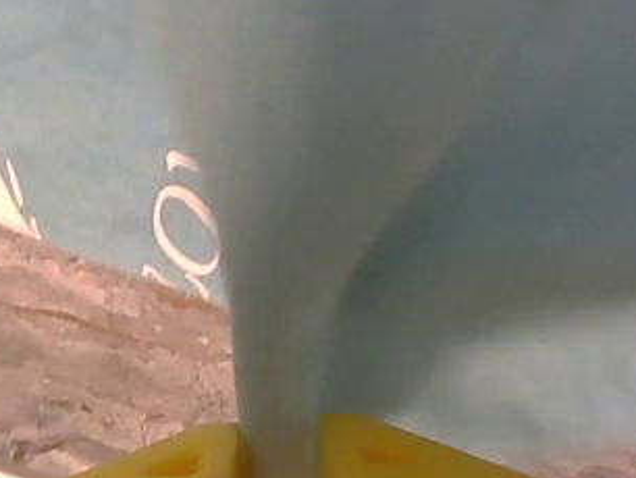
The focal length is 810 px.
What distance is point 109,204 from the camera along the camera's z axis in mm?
151

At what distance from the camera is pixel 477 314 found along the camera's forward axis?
13.9 cm

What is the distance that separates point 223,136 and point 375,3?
3.3 centimetres

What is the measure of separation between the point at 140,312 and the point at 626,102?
0.111 m

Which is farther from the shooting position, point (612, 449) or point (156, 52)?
point (612, 449)

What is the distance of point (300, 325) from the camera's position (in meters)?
0.117

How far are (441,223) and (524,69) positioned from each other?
0.090 feet

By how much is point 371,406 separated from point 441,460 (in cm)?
4.6

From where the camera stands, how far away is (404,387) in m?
0.138

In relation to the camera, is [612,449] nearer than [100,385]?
Yes

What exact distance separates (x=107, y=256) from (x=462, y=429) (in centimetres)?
7.6

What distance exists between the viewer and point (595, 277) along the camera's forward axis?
132mm

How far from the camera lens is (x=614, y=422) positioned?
15.9 cm

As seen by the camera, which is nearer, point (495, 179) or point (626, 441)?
point (495, 179)

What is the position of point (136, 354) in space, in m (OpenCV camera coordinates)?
(-0.042, 0.026, 0.190)

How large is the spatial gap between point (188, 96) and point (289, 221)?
1.07 inches

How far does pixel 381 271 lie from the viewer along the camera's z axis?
0.424 feet

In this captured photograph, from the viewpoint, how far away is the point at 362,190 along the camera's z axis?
0.125 meters

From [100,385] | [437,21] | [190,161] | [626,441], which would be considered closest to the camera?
[437,21]

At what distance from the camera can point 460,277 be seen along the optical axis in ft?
0.441

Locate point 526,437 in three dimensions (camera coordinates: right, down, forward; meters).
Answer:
(0.040, 0.038, 0.165)

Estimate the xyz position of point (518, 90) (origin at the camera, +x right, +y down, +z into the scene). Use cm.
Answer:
(2.9, -2.2, 11.9)

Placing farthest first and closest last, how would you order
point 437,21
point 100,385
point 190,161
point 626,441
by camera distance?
point 100,385 > point 626,441 > point 190,161 > point 437,21
